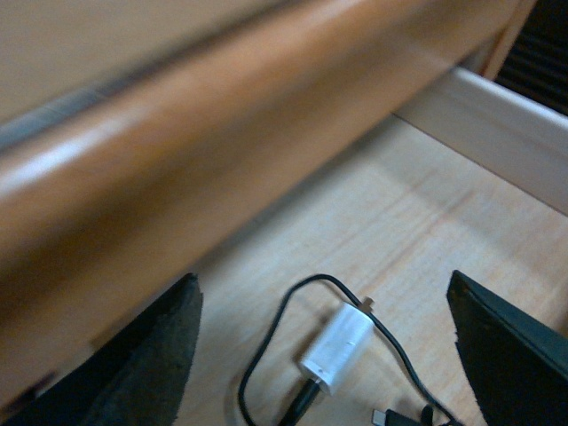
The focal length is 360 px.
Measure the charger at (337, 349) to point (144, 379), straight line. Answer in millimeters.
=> 168 millimeters
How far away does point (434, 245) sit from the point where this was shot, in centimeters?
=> 28.0 centimeters
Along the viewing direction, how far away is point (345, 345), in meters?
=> 0.219 meters
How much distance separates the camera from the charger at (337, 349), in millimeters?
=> 218 millimeters
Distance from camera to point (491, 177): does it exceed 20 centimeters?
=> yes
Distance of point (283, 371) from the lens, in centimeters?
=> 23.7 centimeters
